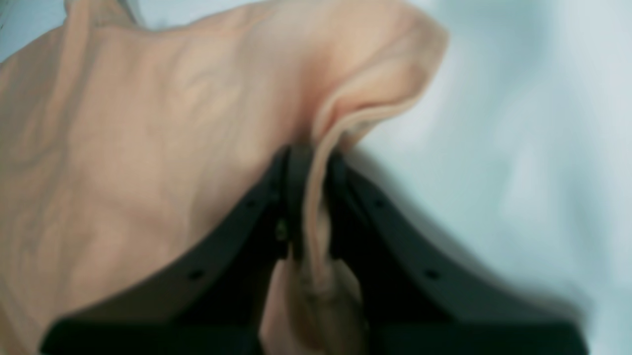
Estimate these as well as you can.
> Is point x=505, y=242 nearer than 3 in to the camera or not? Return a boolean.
False
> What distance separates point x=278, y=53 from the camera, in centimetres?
~13.0 cm.
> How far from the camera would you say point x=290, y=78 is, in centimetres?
~12.7 cm.
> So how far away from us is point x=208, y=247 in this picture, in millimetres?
~66 mm.
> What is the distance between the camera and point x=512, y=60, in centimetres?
~10.7 cm.
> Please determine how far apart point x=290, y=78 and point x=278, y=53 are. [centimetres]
~1.5 cm.
